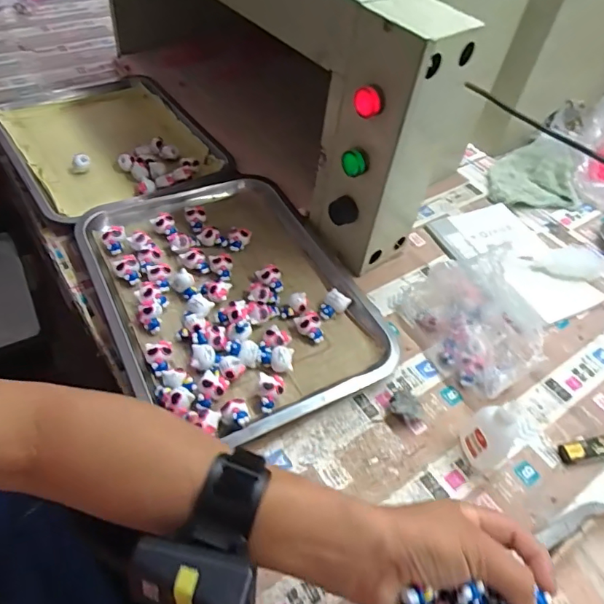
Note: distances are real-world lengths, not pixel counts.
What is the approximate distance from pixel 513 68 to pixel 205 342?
60.4 cm

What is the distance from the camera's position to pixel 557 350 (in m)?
0.564

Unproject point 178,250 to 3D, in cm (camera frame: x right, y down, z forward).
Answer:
(-14.7, -6.0, 58.8)

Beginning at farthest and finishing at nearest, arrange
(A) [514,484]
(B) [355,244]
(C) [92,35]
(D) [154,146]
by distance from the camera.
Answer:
(C) [92,35] > (D) [154,146] > (B) [355,244] > (A) [514,484]

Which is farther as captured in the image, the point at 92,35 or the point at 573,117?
the point at 92,35

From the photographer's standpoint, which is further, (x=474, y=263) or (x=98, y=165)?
(x=98, y=165)

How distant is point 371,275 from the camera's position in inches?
24.38

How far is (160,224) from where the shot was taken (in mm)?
608

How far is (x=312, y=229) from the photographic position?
640mm

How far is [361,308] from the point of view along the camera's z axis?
0.565 m

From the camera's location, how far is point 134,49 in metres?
0.963

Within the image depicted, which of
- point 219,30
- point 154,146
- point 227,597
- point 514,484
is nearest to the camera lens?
point 227,597

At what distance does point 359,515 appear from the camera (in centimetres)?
30.4

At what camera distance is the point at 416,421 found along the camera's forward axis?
0.482m

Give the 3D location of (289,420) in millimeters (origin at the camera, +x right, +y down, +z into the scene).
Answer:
(-12, 109, 462)

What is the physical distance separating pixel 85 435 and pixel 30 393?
0.045m

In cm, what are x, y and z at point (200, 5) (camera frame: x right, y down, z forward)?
(-15.9, -46.6, 77.2)

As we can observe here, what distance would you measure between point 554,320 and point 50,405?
53.6 cm

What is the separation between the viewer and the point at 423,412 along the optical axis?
0.492 m

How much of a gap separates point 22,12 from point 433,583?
1273 millimetres

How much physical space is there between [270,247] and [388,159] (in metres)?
0.192

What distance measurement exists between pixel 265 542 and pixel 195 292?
1.024 ft

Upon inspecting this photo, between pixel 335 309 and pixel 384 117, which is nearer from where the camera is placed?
pixel 384 117
